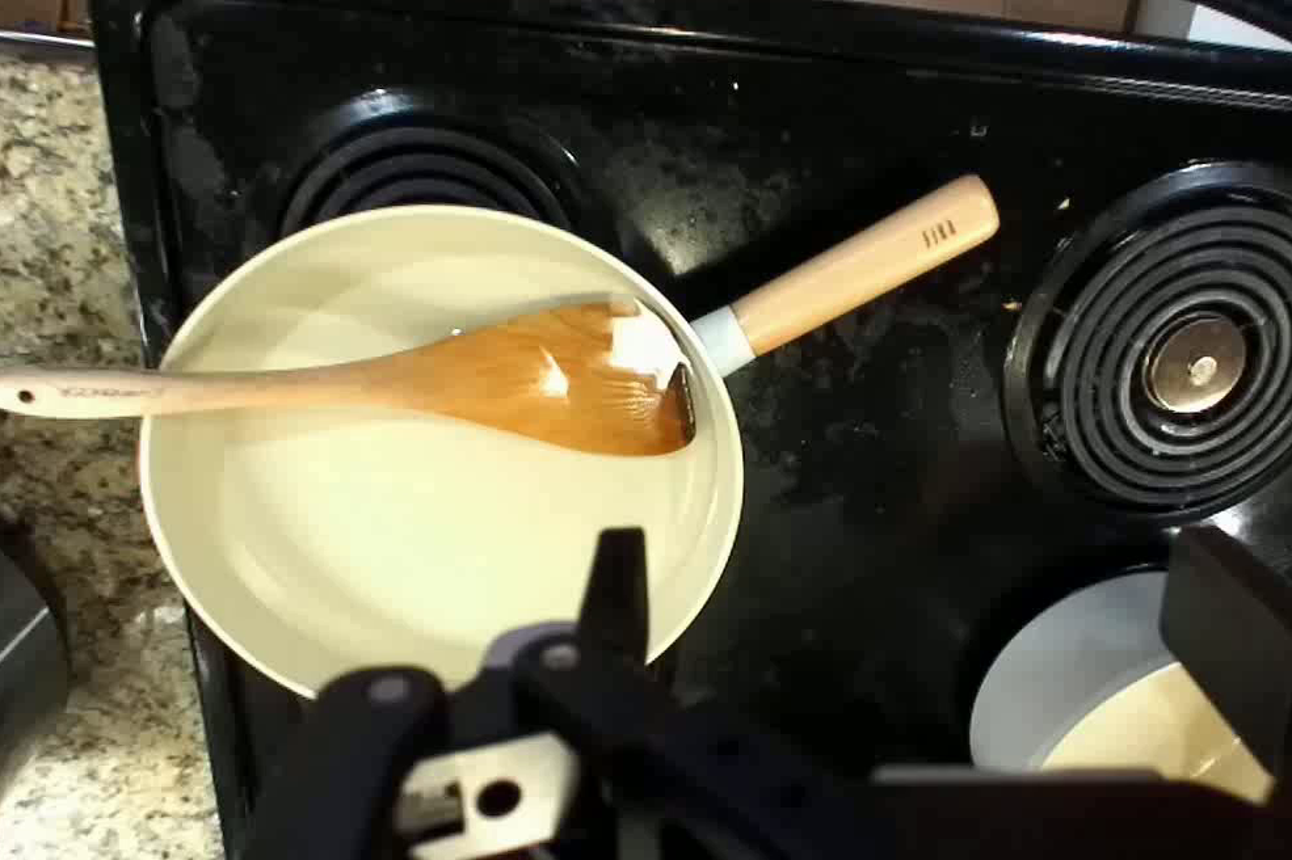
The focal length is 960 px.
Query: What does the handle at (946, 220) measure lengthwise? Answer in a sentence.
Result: It's 14.1 cm long.
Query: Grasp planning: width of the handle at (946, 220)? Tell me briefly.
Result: Somewhere near 3.2 cm.
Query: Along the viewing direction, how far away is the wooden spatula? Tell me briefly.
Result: Depth: 49.0 cm.
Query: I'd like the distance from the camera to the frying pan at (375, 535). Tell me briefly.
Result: Roughly 53.8 cm from the viewpoint.
